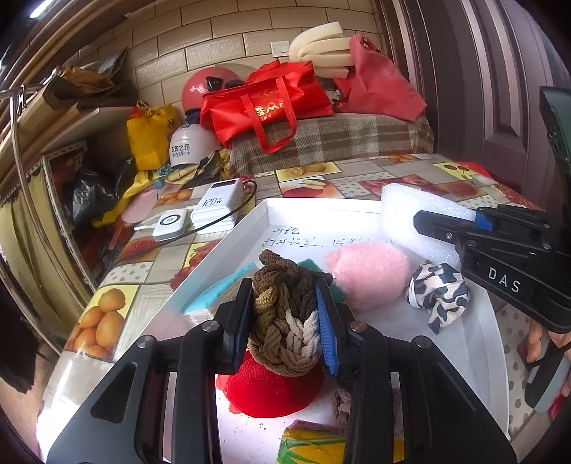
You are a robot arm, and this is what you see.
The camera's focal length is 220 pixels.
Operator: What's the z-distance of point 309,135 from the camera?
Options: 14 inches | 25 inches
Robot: 25 inches
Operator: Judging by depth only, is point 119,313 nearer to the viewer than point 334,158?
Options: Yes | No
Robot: Yes
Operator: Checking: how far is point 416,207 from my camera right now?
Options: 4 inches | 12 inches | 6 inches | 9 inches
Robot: 6 inches
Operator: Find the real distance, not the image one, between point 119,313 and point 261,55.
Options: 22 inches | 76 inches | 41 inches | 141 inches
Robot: 41 inches
